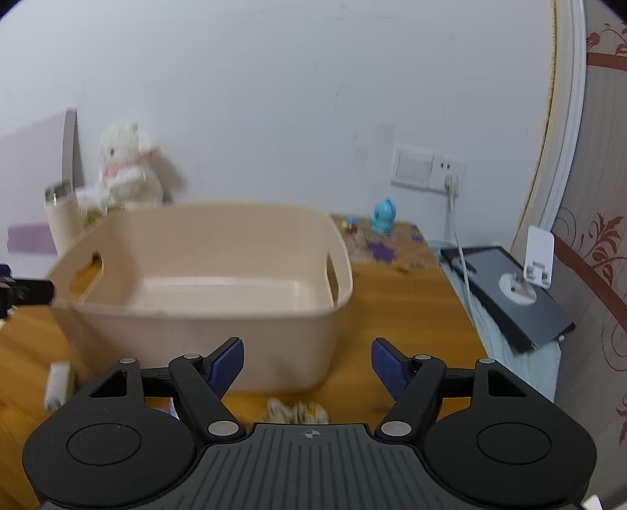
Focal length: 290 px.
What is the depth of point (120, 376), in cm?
7.6
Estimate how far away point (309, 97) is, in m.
0.502
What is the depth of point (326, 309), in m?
0.199
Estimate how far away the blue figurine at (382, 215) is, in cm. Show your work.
Physical span ≈ 7.5 cm
Endpoints: (378, 234), (387, 198)
Span in pixels = √((387 − 378)² + (234 − 198)²) = 37 px
Depth = focal length × physical span ÷ span in pixels = 290 × 7.5 ÷ 37 = 58.8 cm
